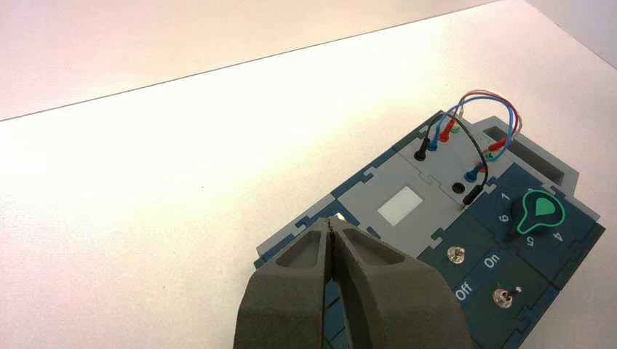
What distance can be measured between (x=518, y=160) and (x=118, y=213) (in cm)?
51.4

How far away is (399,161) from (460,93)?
277mm

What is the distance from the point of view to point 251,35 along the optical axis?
56.0 centimetres

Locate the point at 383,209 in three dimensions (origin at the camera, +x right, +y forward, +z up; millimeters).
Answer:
(82, 339, -34)

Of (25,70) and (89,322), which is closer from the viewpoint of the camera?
(89,322)

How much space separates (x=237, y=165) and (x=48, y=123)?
322 mm

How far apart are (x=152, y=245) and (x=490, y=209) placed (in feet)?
1.329

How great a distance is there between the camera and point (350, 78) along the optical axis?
569 millimetres

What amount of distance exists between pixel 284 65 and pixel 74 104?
364 millimetres

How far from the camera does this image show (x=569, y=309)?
36.8 cm

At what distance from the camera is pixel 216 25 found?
530 mm

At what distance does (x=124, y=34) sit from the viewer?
493mm

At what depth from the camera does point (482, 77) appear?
0.577 m

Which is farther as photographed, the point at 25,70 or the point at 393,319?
the point at 25,70

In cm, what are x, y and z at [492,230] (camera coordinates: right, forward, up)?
(19.2, 32.7, -5.6)

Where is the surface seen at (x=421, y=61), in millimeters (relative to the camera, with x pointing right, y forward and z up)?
(216, 596, 221)

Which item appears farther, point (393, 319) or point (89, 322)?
point (89, 322)

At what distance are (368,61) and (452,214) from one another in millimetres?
368

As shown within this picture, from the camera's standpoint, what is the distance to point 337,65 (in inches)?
23.06

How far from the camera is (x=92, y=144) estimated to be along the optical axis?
48.2 cm

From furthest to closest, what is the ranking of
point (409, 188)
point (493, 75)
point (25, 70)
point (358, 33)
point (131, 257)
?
point (358, 33) → point (493, 75) → point (25, 70) → point (131, 257) → point (409, 188)

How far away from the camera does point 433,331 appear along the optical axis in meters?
0.069

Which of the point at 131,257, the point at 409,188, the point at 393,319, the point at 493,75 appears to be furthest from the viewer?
the point at 493,75
